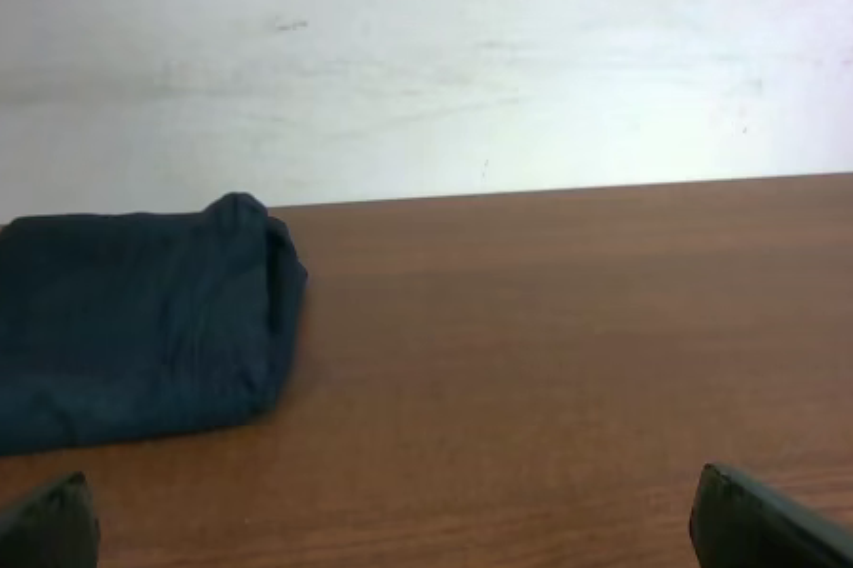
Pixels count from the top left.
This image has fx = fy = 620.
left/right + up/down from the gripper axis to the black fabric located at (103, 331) The in-plane displacement from the gripper axis to the black fabric located at (103, 331) amounts to 7.0 in to the left and 4.7 in down.
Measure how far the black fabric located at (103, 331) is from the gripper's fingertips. The black fabric located at (103, 331) is 13.0 in away.
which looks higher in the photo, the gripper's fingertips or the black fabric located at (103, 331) The black fabric located at (103, 331) is higher in the photo.
